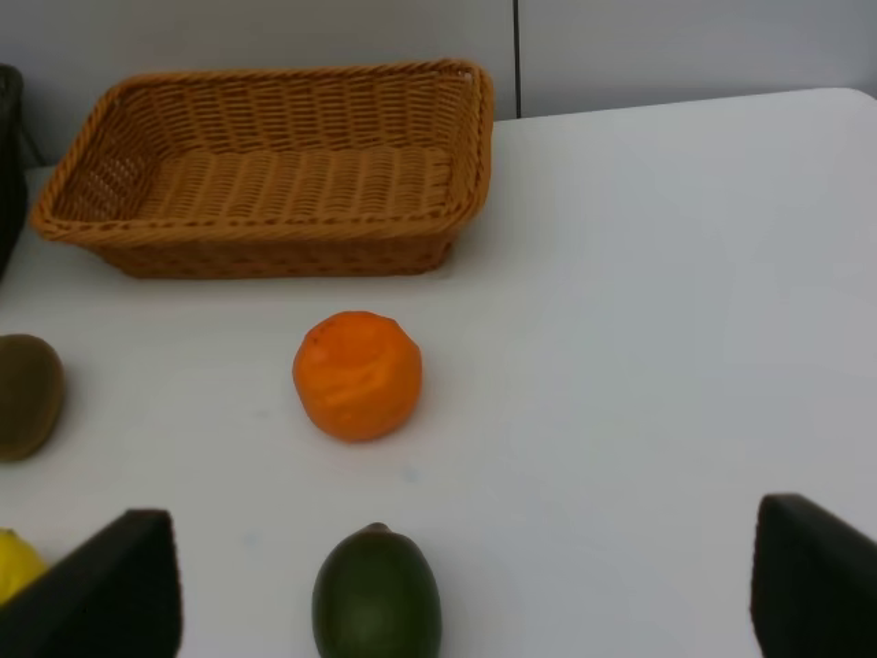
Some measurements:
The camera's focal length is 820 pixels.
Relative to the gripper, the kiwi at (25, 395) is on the left.
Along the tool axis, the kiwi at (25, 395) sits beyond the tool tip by 318mm.
